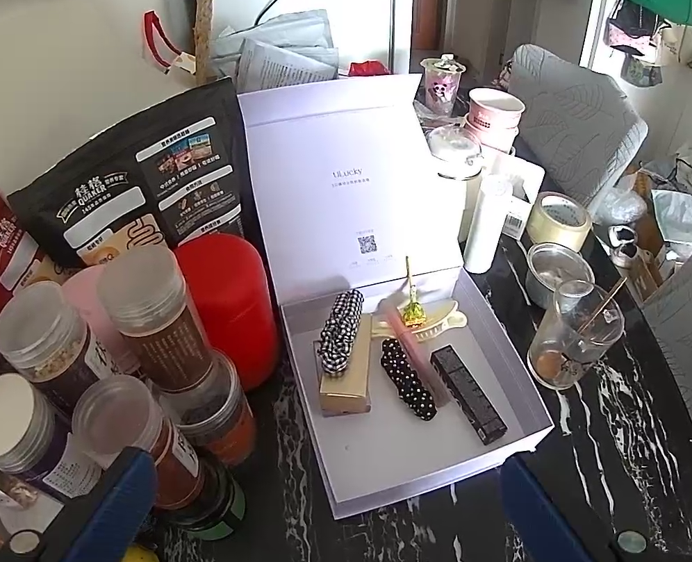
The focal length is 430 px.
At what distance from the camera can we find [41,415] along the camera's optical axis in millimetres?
193

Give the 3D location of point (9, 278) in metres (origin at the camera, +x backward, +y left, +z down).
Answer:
(-0.294, 0.298, -0.011)

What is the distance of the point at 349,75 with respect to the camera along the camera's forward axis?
0.887m

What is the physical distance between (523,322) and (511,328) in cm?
2.1

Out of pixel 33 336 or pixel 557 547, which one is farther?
pixel 33 336

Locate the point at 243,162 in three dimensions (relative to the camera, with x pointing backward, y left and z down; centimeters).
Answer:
(-43.4, 10.7, -12.8)

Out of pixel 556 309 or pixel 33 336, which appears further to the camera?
pixel 556 309

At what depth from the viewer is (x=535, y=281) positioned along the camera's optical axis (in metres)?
0.512

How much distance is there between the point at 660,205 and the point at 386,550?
1940 mm

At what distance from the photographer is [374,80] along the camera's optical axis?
476mm

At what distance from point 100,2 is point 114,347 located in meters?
0.559

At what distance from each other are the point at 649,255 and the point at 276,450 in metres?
1.856

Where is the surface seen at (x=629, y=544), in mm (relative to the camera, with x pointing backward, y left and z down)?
(-59, -59, 50)

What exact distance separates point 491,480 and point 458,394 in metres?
0.099

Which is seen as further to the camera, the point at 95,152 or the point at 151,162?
the point at 151,162

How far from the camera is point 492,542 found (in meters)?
0.335

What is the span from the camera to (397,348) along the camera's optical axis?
1.507ft

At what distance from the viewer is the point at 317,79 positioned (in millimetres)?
563

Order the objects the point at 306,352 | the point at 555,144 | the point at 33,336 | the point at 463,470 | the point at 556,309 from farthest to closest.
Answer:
the point at 555,144, the point at 306,352, the point at 556,309, the point at 463,470, the point at 33,336

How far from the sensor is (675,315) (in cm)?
59.8

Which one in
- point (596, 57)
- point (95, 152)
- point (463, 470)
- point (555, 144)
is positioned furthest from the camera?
point (596, 57)

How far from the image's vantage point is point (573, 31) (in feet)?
5.489

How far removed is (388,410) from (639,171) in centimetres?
206.3
